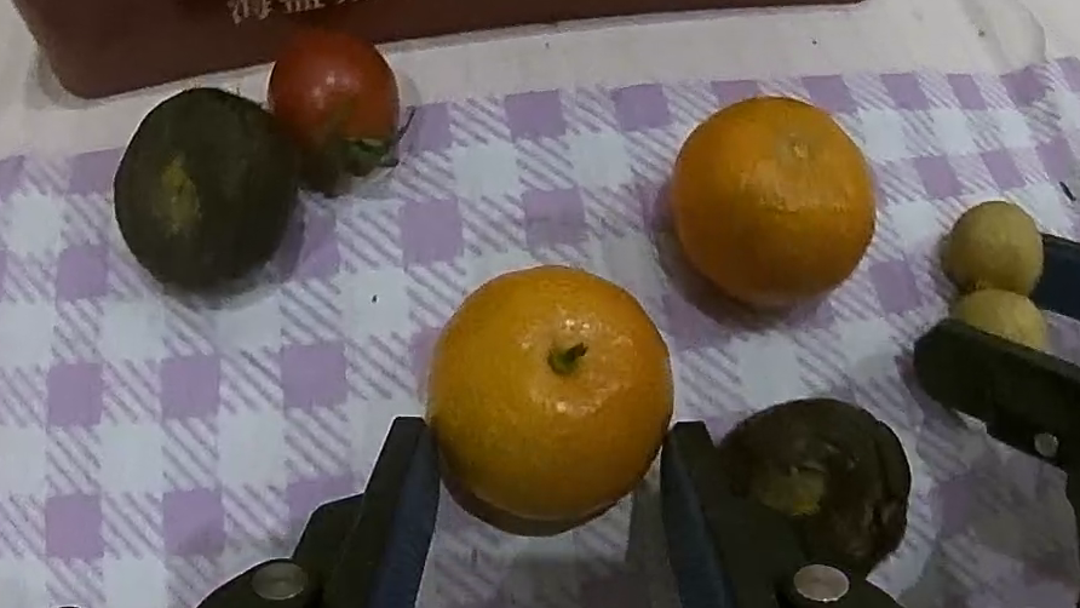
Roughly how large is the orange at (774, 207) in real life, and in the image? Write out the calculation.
Physical size ≈ 4.0 cm
Edges: (736, 103), (807, 298)
Size in pixels = √((807 − 736)² + (298 − 103)²) = 208 px
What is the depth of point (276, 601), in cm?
7.2
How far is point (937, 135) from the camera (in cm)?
18.0
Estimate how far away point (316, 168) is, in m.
0.144
